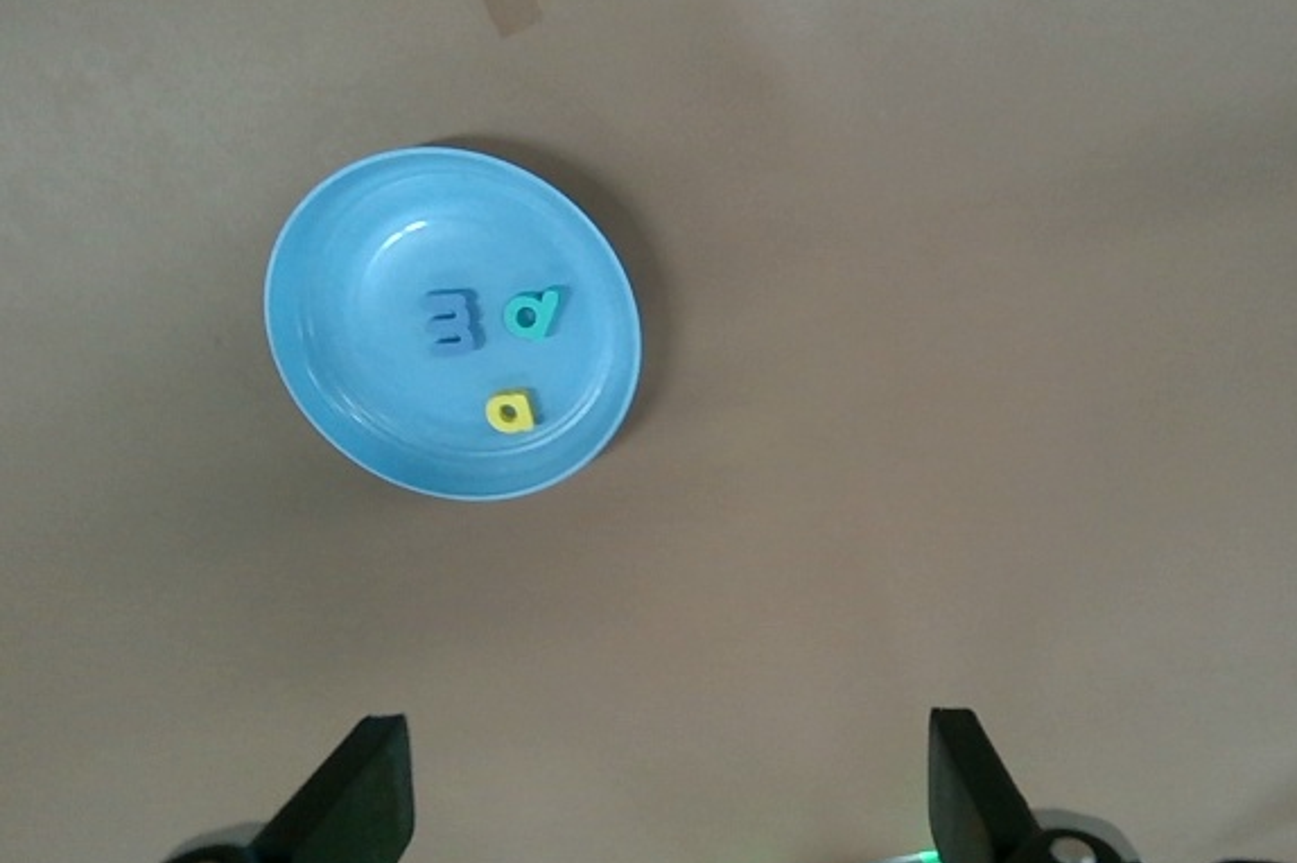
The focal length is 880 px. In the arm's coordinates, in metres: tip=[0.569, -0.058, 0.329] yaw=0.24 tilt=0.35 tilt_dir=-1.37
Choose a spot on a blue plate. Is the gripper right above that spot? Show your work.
Blue plate: pixel (455, 330)
Where the gripper would land: (716, 247)
Error right in the picture ≈ -0.144 m
Error up in the picture ≈ -0.041 m
Picture right, in the arm's axes = (cos(yaw), sin(yaw)) = (cos(0.24), sin(0.24)) = (0.971, 0.238)
Picture up, in the arm's axes = (-sin(yaw), cos(yaw)) = (-0.238, 0.971)
Move = error right · picture right + error up · picture up = -0.144 · (0.971, 0.238) + (-0.041) · (-0.238, 0.971) = (-0.130, -0.074) m
New position = tip + move = (0.569, -0.058) + (-0.130, -0.074) = (0.439, -0.132) m
Length of the move = √((-0.130)² + (-0.074)²) = 0.150 m
Lined up (within 0.02 m)? 0.150 ≥ 0.02, so no
